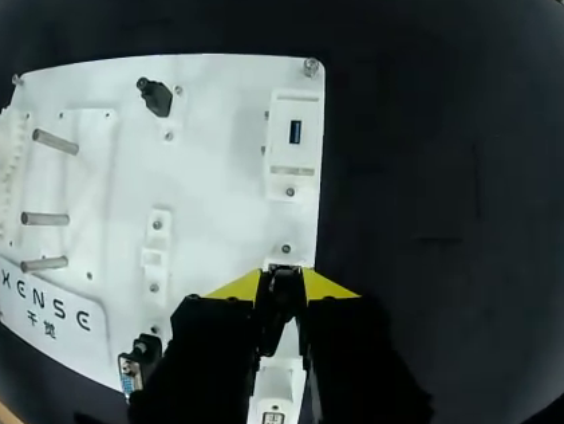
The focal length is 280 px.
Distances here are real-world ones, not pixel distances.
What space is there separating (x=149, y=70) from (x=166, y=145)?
0.06 meters

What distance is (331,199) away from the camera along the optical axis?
0.16m

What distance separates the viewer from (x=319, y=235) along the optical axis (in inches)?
6.42

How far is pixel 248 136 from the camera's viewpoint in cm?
15.8

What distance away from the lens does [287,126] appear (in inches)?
5.41

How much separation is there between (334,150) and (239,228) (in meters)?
0.07

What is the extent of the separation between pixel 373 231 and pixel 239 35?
0.16 m

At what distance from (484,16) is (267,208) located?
0.836 feet

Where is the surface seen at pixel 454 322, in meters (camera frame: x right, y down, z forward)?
(0.115, 0.080, 0.157)

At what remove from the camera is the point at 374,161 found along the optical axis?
0.16 m

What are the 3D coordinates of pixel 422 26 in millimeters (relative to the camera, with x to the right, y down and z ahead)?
(108, -138, 162)

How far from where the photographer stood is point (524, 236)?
0.16 m

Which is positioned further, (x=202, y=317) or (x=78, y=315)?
(x=78, y=315)

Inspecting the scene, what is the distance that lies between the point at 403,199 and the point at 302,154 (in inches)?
2.83

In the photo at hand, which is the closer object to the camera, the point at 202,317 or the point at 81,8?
the point at 202,317

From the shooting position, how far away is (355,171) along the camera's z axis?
0.16 m

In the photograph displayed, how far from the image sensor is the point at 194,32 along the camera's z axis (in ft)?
0.55

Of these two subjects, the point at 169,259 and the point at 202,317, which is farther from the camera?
the point at 169,259

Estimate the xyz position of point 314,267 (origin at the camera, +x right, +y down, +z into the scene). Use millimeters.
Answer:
(18, 33, 163)

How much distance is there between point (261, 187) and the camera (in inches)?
6.17

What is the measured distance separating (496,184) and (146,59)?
264 millimetres
